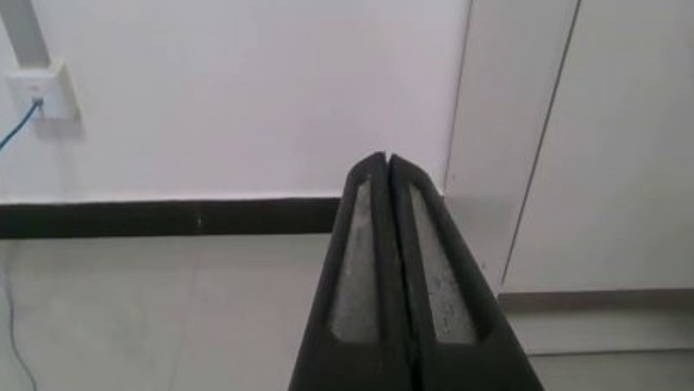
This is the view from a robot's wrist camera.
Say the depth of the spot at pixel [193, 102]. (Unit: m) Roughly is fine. 0.68
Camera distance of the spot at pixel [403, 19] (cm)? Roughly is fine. 64
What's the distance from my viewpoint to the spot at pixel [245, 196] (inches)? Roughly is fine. 30
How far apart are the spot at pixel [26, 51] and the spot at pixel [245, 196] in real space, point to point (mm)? 311
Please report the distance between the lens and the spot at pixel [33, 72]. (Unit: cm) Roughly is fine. 62
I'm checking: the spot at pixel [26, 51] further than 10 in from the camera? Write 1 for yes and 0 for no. 1
